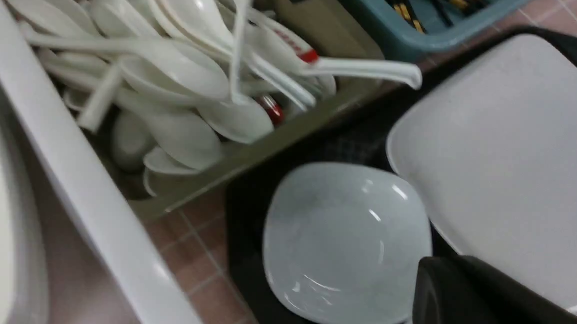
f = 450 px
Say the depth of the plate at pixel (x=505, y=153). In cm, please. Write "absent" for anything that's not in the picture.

41.6 cm.

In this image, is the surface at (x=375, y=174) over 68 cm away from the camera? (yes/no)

No.

